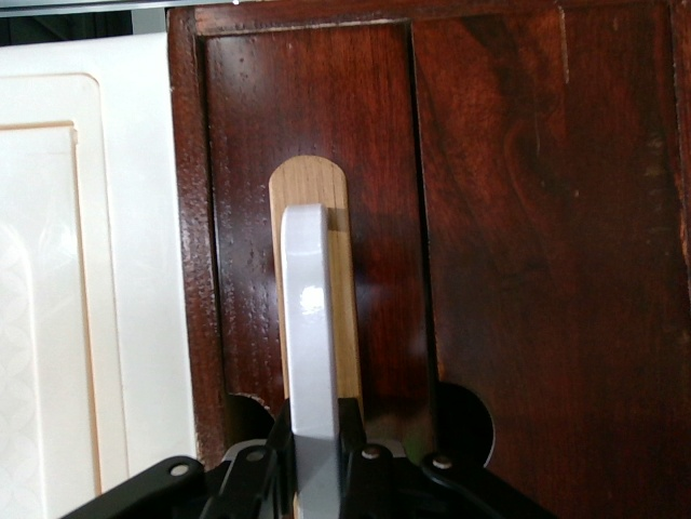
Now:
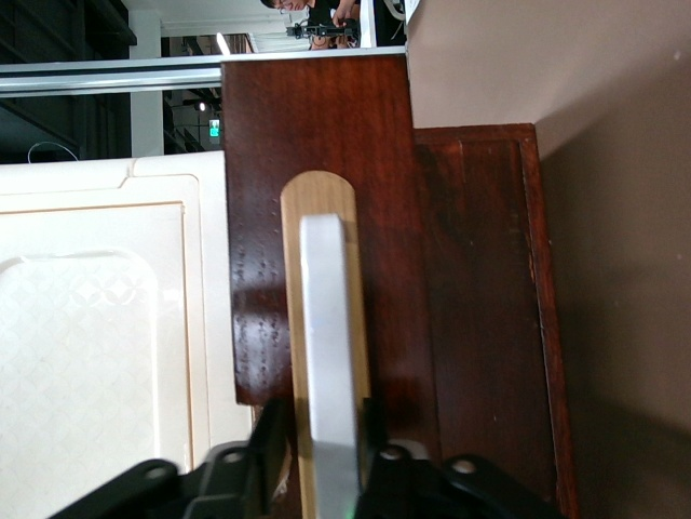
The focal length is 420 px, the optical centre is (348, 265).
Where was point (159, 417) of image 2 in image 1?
[46, 484]
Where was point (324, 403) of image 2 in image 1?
moved
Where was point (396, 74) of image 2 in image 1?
moved
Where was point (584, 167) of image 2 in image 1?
out of view
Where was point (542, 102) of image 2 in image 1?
out of view
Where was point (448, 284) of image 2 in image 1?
[533, 266]
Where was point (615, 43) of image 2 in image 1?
out of view
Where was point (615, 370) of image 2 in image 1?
out of view
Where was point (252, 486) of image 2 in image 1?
on the gripper
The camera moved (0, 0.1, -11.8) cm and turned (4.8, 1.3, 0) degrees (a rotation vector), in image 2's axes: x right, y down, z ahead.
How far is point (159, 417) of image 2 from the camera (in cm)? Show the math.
Same point in image 1: (46, 484)
Lens distortion: small
Without the rotation = (46, 484) rotated by (-4.8, -1.3, 0) degrees = (16, 535)
Parallax in x = 16 - 159 = -143 px
Pixels from centre = 16 - 348 = -332 px
Depth = (focal length · move right - pixels from centre · move ahead) / parallax = (420 · 0 - (-332) · (-11.8)) / (-143) = (0 - 3917.6) / (-143) = -3917.6 / (-143) = 27.4 cm
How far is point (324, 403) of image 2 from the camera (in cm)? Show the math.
Same point in image 1: it moved, so can't triangulate
Estimated depth ≈ 13.4 cm
